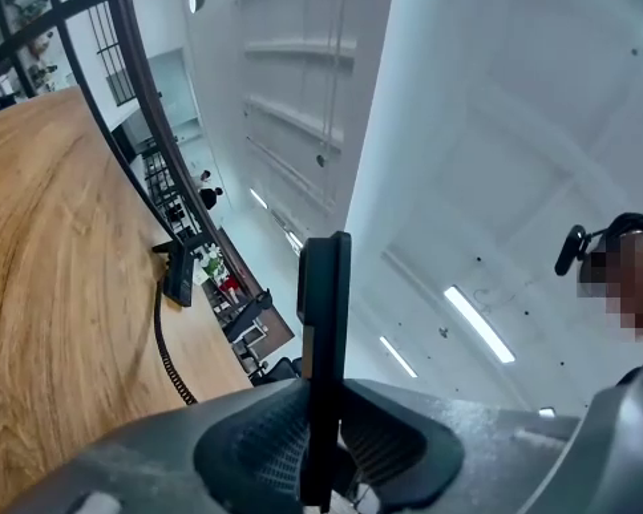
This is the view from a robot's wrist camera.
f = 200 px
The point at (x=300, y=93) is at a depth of three hundred forty-three centimetres.
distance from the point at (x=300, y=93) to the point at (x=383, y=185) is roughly three hundred five centimetres
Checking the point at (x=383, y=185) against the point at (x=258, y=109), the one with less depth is the point at (x=383, y=185).
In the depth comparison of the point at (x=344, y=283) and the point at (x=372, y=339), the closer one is the point at (x=344, y=283).
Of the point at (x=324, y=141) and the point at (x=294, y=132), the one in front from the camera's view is the point at (x=324, y=141).
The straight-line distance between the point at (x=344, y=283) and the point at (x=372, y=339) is five hundred seventy-eight centimetres.
